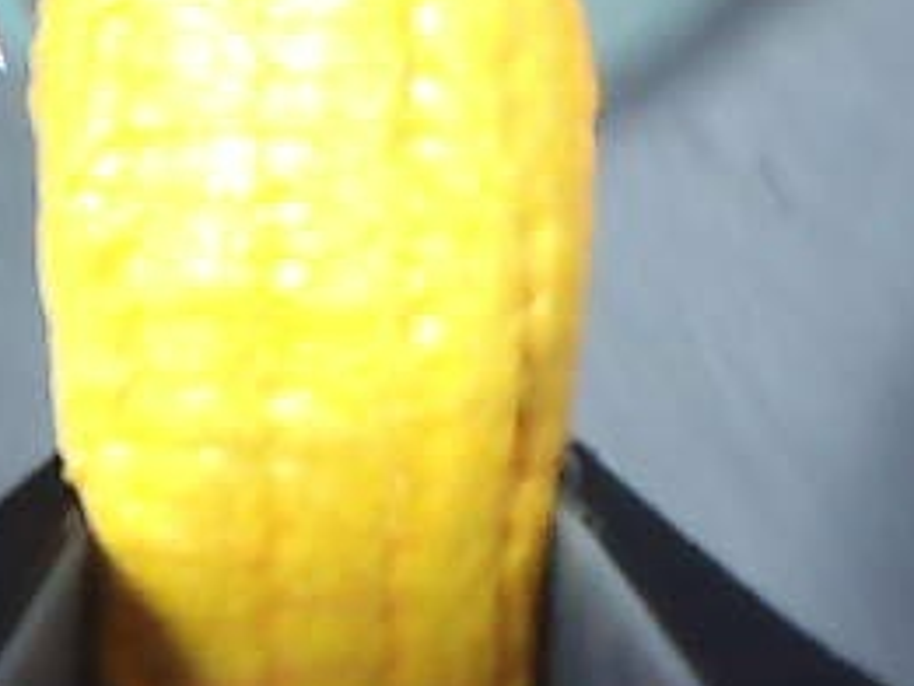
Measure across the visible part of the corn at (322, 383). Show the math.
Real size ≈ 3.6 cm
Edge pixels: (54, 383), (572, 383)
Size in the image = 572 - 54 = 518 px
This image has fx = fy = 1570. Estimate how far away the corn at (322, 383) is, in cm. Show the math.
Distance from the camera = focal length * real size / size in the image = 1570 * 3.6 / 518 = 10.9 cm
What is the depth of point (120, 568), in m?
0.11
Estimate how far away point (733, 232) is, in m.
0.40
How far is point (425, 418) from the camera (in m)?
0.10
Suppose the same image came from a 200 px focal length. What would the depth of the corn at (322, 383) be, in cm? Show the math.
Distance from the camera = focal length * real size / size in the image = 200 * 3.6 / 518 = 1.4 cm
